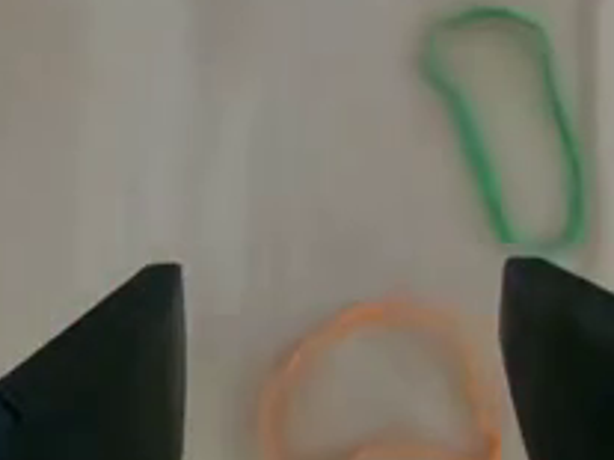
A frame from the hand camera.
**Range to the point at (84, 428)? A rough figure will do.**
7 cm.

**Distance from the point at (526, 164) to the point at (84, 428)? A rough figure will do.**
22 cm.

**Estimate the camera's range to the point at (544, 75). A rough figure will do.**
28 cm.

**Depth to the point at (603, 66), please. A rough figure will do.**
28 cm.

